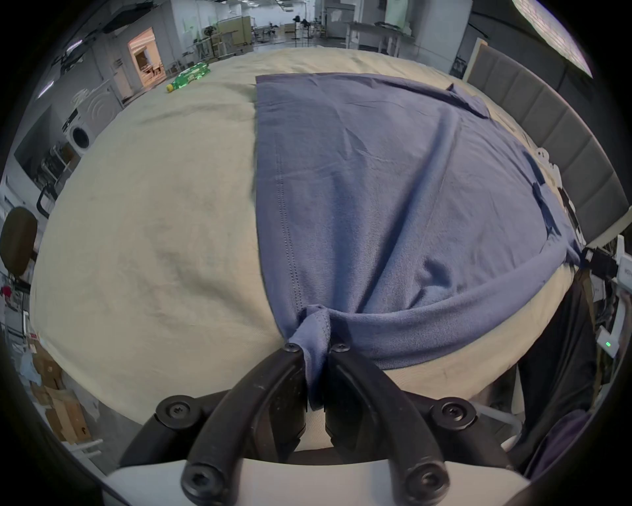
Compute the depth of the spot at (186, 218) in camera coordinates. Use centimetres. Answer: 13
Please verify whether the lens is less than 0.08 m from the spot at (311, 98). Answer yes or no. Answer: No.
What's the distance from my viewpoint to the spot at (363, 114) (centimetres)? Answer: 18
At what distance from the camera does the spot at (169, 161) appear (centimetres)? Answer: 15
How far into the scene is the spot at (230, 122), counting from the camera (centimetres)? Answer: 18
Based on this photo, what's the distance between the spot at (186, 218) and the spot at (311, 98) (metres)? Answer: 0.22
